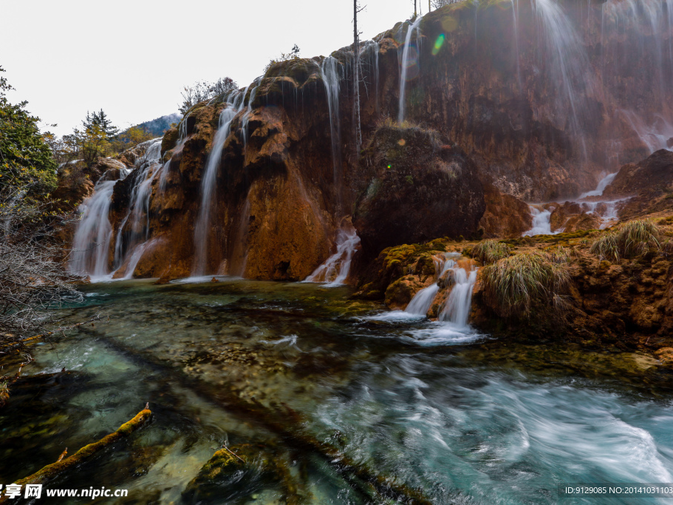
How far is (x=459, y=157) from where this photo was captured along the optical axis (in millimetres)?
11476

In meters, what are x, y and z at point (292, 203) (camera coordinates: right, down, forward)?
(-2.19, -2.51, 15.87)

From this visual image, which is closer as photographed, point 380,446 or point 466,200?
point 380,446

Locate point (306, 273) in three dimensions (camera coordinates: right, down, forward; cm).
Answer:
(-139, 97, 1462)

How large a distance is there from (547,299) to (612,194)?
11.7 metres

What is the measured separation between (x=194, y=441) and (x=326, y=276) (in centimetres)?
1084

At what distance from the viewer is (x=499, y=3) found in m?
16.0

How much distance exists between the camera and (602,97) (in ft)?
55.2

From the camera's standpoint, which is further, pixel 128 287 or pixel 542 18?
pixel 542 18

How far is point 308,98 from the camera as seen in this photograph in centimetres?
1721

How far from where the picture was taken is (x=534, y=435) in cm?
313

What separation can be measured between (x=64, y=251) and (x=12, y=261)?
17836 mm

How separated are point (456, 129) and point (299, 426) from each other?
1809 cm

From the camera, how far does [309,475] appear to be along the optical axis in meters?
2.49

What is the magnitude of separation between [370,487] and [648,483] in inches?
90.2

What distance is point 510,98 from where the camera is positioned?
652 inches

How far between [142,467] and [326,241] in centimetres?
1348

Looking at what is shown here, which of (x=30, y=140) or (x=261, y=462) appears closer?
(x=261, y=462)

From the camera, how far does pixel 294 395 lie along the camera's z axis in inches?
151

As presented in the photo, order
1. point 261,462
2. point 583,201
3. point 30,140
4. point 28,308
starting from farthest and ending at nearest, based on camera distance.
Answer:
point 30,140
point 583,201
point 28,308
point 261,462

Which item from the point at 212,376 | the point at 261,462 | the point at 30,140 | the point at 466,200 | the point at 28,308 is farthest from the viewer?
the point at 30,140

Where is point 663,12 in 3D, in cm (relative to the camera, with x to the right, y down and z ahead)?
(1899, -1392, 1691)

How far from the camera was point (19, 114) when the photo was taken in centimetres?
1258
